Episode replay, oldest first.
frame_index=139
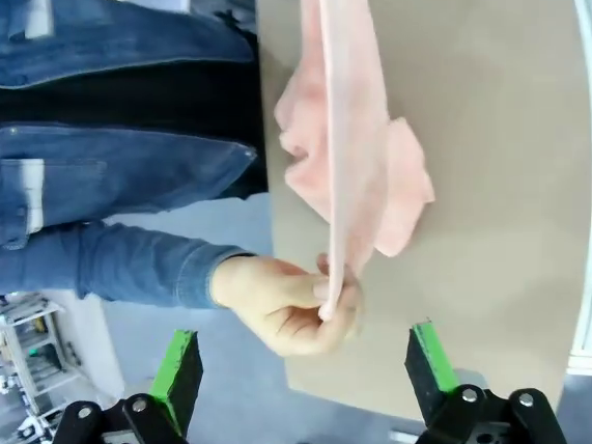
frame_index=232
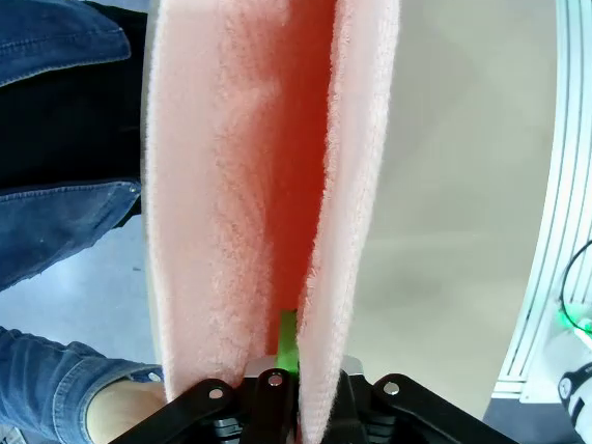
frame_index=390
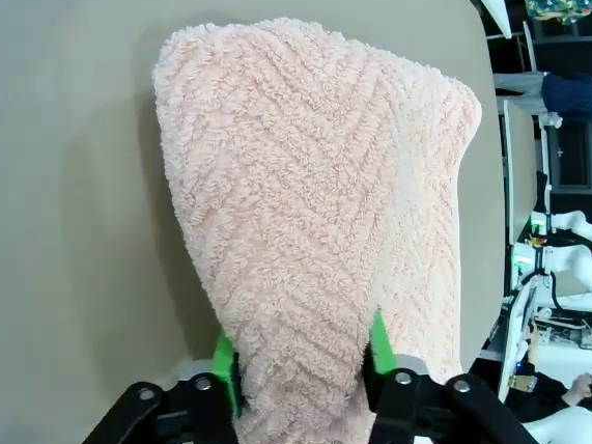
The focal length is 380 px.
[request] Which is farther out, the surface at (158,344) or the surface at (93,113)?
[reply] the surface at (158,344)
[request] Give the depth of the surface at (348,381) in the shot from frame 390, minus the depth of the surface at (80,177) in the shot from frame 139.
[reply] -13.8in
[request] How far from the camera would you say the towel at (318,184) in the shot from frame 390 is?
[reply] 4.9in
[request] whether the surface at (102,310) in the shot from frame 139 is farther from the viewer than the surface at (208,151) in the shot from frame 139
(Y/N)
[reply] Y
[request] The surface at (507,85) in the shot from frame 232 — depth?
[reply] 16.3in
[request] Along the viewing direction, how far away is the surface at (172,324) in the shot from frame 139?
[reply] 99.6in
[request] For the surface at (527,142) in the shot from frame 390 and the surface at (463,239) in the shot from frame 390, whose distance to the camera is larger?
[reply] the surface at (527,142) in the shot from frame 390
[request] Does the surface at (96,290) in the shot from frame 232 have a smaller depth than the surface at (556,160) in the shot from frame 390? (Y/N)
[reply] Y
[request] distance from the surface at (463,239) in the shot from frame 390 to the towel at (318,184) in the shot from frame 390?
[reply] 14.5in
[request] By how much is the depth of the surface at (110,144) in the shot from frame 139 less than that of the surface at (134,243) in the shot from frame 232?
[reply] 45.2in
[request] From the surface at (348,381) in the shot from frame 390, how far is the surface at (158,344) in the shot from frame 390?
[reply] 2.9in
